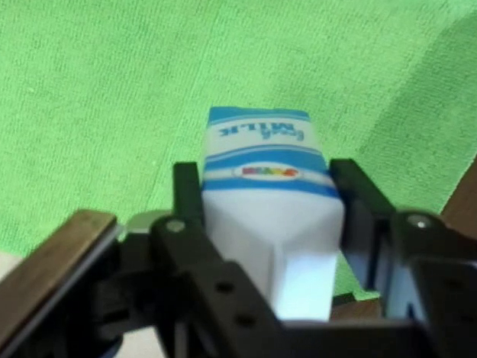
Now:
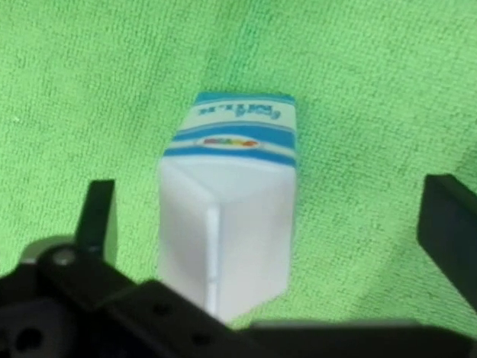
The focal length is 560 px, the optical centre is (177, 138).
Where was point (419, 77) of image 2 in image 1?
[348, 57]
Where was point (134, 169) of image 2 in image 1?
[129, 129]
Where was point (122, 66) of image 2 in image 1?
[121, 47]
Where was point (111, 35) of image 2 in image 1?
[112, 23]
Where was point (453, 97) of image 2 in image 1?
[372, 72]
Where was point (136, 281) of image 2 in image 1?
on the gripper
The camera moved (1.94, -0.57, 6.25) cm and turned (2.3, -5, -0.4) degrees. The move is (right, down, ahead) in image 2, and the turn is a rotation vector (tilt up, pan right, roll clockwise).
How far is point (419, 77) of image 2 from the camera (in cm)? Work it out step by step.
In image 1: (348, 57)
Lens distortion: small
With the camera's turn undone = (348, 57) rotated by (-2.3, 5, 0.4) degrees = (403, 79)
Disparity in x = 403 - 419 = -16 px
Pixels from centre = 403 - 177 = 226 px
Depth = (focal length * move right - pixels from centre * move ahead) / disparity = (560 * 1.94 - 226 * 6.25) / (-16) = (1086.4 - 1412.5) / (-16) = -326.1 / (-16) = 20.4 cm
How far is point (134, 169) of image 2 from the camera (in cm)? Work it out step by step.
In image 1: (129, 129)
Lens distortion: small
With the camera's turn undone = (129, 129) rotated by (-2.3, 5, 0.4) degrees = (178, 151)
Disparity in x = 178 - 134 = 44 px
Pixels from centre = 178 - 177 = 1 px
Depth = (focal length * move right - pixels from centre * move ahead) / disparity = (560 * 1.94 - 1 * 6.25) / 44 = (1086.4 - 6.25) / 44 = 1080.15 / 44 = 24.5 cm
